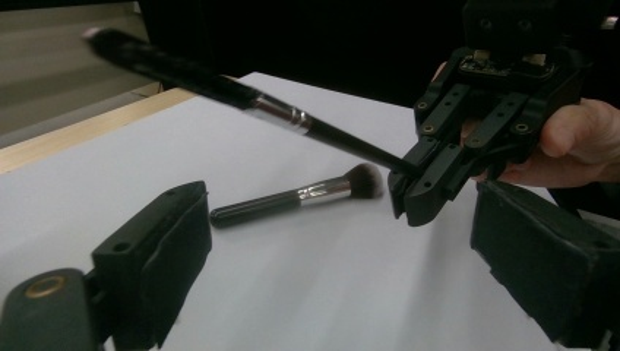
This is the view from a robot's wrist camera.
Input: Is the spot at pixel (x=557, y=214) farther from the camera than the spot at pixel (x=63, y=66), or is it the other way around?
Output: Of the spot at pixel (x=557, y=214) and the spot at pixel (x=63, y=66), the more distant from the viewpoint is the spot at pixel (x=63, y=66).
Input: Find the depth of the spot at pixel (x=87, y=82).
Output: Judging by eye, the spot at pixel (x=87, y=82) is 55.5 inches from the camera.
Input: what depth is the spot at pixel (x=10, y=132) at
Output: The spot at pixel (x=10, y=132) lies at roughly 47.5 inches from the camera.
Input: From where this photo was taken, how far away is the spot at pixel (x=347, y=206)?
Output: Looking through the camera, the spot at pixel (x=347, y=206) is about 11.9 inches away.
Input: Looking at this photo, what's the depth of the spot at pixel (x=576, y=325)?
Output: Measured from the camera, the spot at pixel (x=576, y=325) is 2.4 inches away.
